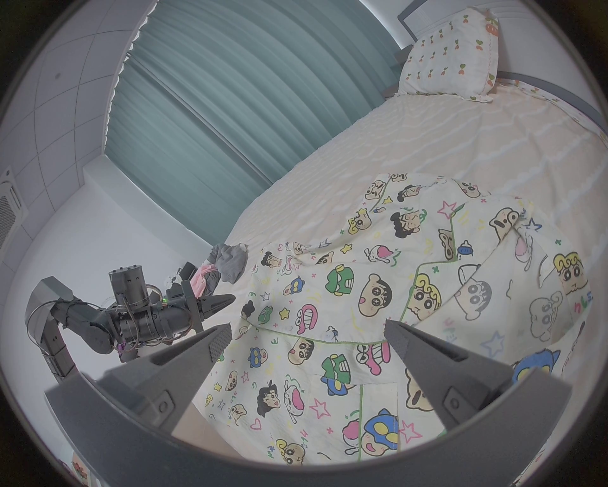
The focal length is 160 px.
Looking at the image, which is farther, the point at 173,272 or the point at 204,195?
the point at 173,272

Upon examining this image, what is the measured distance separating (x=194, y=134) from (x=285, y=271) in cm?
182.1

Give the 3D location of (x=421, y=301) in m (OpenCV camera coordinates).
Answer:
(0.119, 0.058, 0.139)

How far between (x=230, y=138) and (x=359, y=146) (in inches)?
52.92

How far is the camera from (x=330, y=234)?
343mm

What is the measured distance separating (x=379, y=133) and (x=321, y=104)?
917 millimetres

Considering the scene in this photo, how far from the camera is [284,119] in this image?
1.178m

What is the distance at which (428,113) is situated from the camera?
348mm

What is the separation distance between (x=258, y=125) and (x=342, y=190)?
4.279 ft

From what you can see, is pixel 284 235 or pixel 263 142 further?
pixel 263 142

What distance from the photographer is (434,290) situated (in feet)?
0.450

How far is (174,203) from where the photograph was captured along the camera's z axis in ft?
6.385

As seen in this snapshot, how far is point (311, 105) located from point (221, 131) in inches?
34.16

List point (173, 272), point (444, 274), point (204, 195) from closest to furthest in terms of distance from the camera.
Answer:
point (444, 274) → point (204, 195) → point (173, 272)

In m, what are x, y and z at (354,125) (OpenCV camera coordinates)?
(0.311, -0.716, 0.844)

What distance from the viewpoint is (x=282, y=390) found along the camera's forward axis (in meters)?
0.183

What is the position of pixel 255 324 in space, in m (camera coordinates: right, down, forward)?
(-0.099, 0.165, 0.307)

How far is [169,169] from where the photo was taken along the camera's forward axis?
157.6 centimetres

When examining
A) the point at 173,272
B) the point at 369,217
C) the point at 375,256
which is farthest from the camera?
the point at 173,272

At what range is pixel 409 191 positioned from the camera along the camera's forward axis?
9.53 inches

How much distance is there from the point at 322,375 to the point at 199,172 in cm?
213.7

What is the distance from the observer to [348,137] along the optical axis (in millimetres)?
749

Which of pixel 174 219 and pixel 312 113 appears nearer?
pixel 312 113
